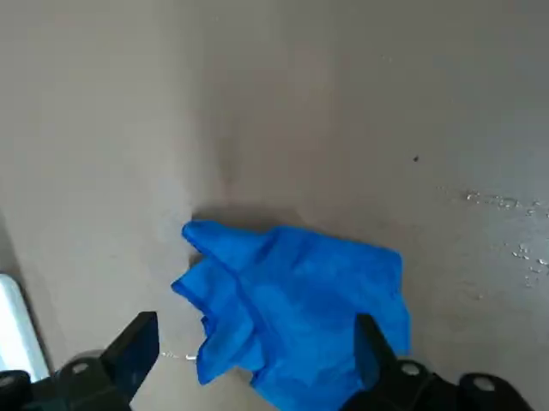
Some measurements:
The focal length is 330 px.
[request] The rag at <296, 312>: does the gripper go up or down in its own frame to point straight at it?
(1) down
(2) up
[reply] (1) down
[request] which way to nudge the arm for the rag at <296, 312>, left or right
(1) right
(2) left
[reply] (1) right
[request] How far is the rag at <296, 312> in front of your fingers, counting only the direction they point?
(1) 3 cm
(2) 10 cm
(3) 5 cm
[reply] (3) 5 cm
